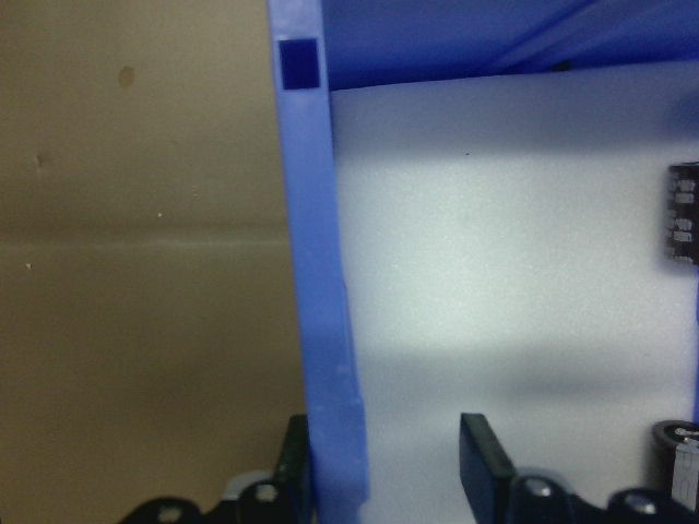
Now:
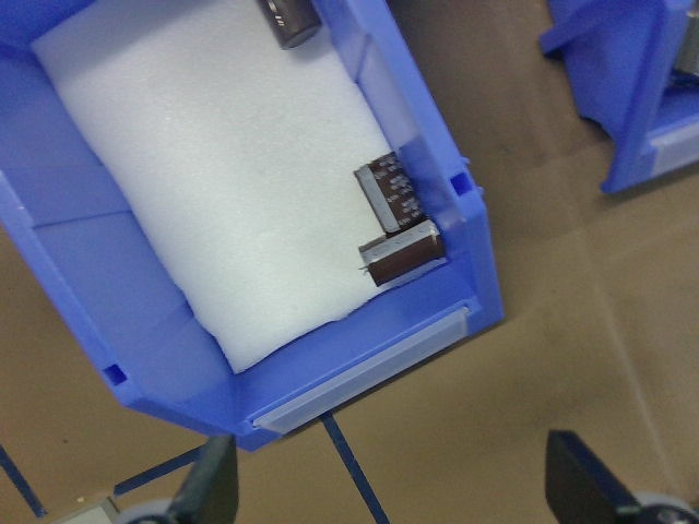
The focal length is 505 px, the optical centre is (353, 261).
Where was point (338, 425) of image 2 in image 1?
out of view
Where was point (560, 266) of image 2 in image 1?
out of view
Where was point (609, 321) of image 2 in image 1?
out of view
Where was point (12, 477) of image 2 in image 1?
out of view
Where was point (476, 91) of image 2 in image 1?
out of view
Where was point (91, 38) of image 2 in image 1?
[412, 118]
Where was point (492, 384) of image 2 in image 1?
out of view
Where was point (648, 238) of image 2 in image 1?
out of view
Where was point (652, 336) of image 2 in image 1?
out of view
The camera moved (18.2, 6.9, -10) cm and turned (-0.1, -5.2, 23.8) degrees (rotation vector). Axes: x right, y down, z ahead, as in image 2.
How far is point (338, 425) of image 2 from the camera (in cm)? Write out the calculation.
Match in image 1: out of view, so can't triangulate
Estimated depth ~ 40.3 cm
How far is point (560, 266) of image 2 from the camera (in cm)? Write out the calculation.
Match in image 1: out of view, so can't triangulate
Estimated depth ~ 38.5 cm
